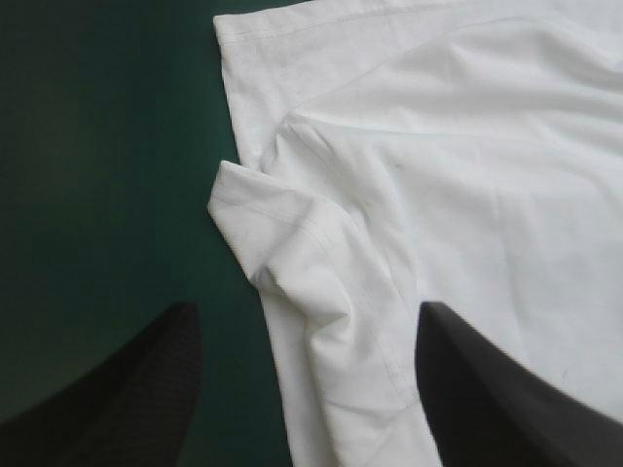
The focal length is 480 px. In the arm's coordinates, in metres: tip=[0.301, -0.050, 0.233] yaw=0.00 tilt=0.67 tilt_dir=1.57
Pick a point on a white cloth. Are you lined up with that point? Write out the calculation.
White cloth: at (431, 145)
Spot straight below the gripper: (311, 350)
Error right in the picture ≈ 0.080 m
Error up in the picture ≈ 0.125 m
Picture right, in the arm's axes = (cos(yaw), sin(yaw)) = (cos(0.00), sin(0.00)) = (1.000, 0.000)
Picture up, in the arm's axes = (-sin(yaw), cos(yaw)) = (0.000, 1.000)
Move = error right × picture right + error up × picture up = 0.080 × (1.000, 0.000) + 0.125 × (0.000, 1.000) = (0.080, 0.125) m
New position = tip + move = (0.301, -0.050) + (0.080, 0.125) = (0.381, 0.075) m
Distance to move = √(0.080² + 0.125²) = 0.148 m
Lined up (within 0.02 m)? 0.148 ≥ 0.02, so no
